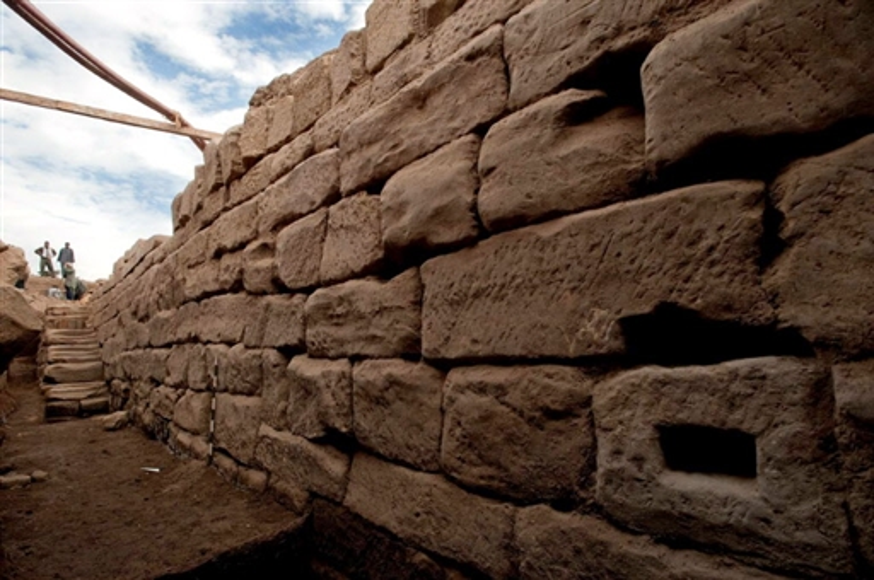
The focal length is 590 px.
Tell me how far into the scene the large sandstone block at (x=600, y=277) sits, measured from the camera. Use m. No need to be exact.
2.1 m
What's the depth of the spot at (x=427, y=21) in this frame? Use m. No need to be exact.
2.8 m
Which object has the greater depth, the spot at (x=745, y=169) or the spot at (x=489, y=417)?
the spot at (x=489, y=417)
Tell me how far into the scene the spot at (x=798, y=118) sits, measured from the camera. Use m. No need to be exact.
1.8 m
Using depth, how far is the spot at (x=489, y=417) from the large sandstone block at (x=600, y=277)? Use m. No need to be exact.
0.7 m
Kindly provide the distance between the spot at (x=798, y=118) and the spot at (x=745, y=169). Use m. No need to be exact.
0.2 m
